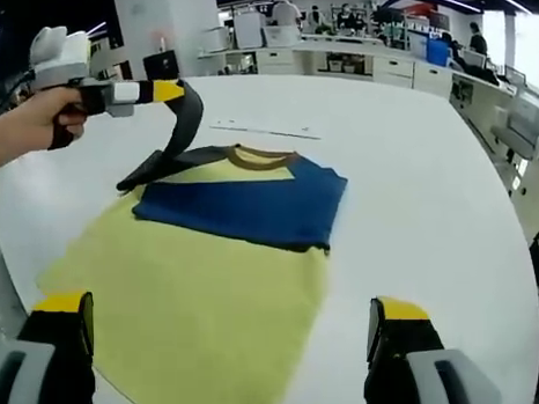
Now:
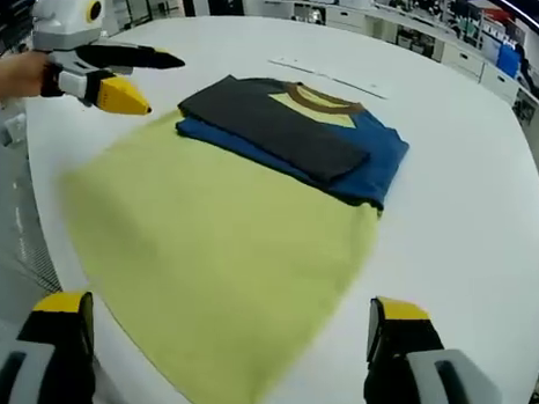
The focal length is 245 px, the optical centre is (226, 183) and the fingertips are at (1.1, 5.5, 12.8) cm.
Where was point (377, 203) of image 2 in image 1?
[323, 244]
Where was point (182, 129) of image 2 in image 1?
[138, 212]
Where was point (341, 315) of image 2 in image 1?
[312, 348]
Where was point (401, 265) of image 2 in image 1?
[359, 291]
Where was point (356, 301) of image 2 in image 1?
[325, 333]
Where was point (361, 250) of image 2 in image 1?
[318, 289]
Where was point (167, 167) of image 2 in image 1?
[132, 252]
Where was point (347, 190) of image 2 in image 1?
[294, 240]
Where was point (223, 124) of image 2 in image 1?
[174, 202]
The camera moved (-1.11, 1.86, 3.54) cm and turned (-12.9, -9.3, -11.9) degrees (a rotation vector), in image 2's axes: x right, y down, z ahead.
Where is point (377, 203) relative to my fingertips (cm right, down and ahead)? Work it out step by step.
Match in image 1: (323, 244)
Lens distortion: too large to triangulate
Depth by eye ≈ 21.7 cm
Right of the camera ≈ 15.5 cm
Down from the camera ≈ 2.0 cm
From the fingertips = (right, down, depth) - fingertips = (15.5, 2.0, 21.7) - (1.1, 5.5, 12.8) = (14.4, -3.5, 8.9) cm
Between the fingers? no
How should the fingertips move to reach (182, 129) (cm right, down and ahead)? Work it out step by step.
Match in image 1: (138, 212)
Lens distortion: too large to triangulate
Depth by eye ≈ 34.4 cm
Right of the camera ≈ -6.4 cm
Down from the camera ≈ -7.9 cm
From the fingertips = (right, down, depth) - fingertips = (-6.4, -7.9, 34.4) - (1.1, 5.5, 12.8) = (-7.5, -13.4, 21.6) cm
Between the fingers? no
